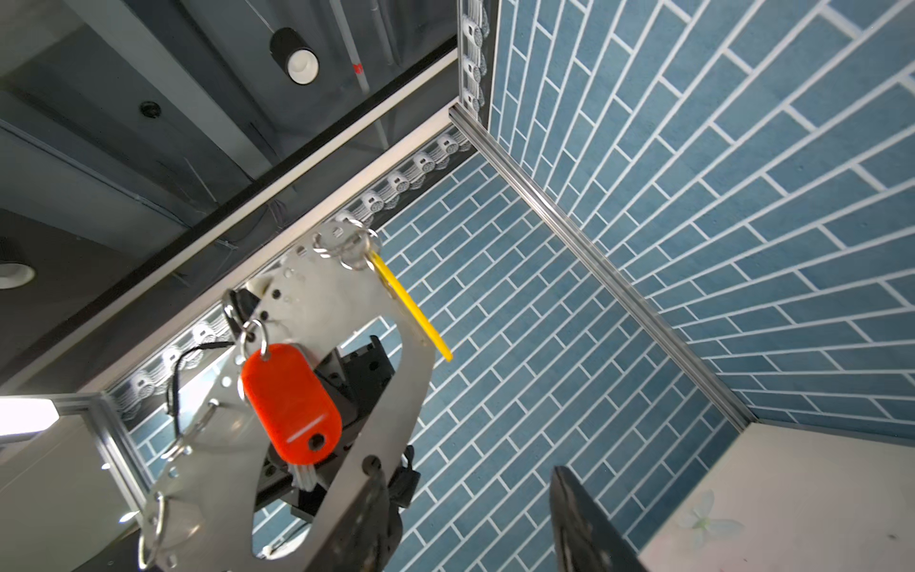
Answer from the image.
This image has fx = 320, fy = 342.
Prompt: What's the span of the red-tagged key along its longest direction?
a) 4.5 centimeters b) 6.4 centimeters
Response: a

Prompt: From the camera, how far is the red-tagged key?
a) 22.0 centimeters b) 7.2 centimeters c) 4.1 centimeters d) 12.6 centimeters
Response: d

